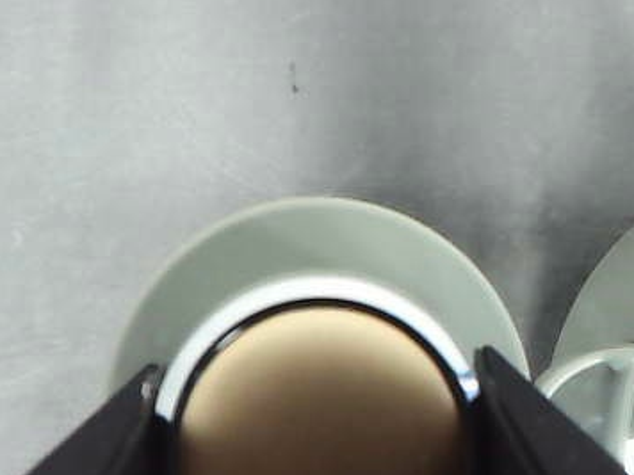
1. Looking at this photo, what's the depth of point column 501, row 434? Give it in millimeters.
roughly 99 mm
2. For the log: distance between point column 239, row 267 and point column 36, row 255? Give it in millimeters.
roughly 327 mm
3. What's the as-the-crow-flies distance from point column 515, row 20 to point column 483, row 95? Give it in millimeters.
roughly 44 mm
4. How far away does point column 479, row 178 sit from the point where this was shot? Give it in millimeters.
roughly 420 mm
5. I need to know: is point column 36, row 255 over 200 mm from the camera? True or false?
true
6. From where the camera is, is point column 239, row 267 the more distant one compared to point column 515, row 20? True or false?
false
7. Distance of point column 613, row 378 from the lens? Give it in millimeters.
roughly 271 mm
